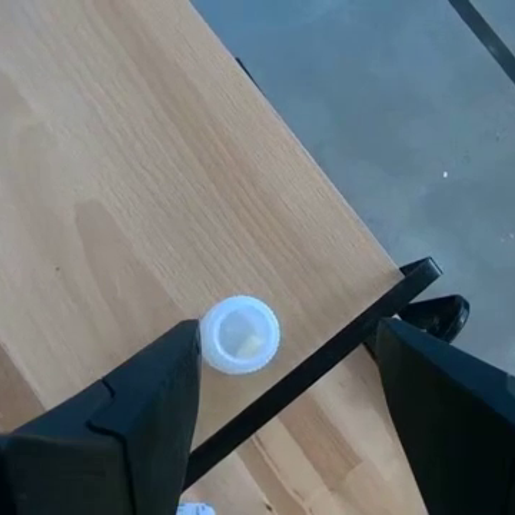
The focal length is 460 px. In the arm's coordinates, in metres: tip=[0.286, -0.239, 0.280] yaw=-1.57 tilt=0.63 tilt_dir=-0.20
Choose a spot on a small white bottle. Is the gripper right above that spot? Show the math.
Small white bottle: pixel (238, 326)
Going straight down, the gripper lands at: (248, 354)
Gap right in the picture ≈ -0.005 m
Gap up in the picture ≈ 0.011 m
Picture right, in the arm's axes = (cos(yaw), sin(yaw)) = (cos(-1.57), sin(-1.57)) = (0.001, -1.000)
Picture up, in the arm's axes = (-sin(yaw), cos(yaw)) = (1.000, 0.001)
Move = gap right × picture right + gap up × picture up = -0.005 × (0.001, -1.000) + 0.011 × (1.000, 0.001) = (0.011, 0.005) m
Target = tip + move = (0.286, -0.239) + (0.011, 0.005) = (0.297, -0.234) m
Length of the move = √(0.011² + 0.005²) = 0.012 m
Lined up (within 0.02 m)? 0.012 < 0.02, so yes
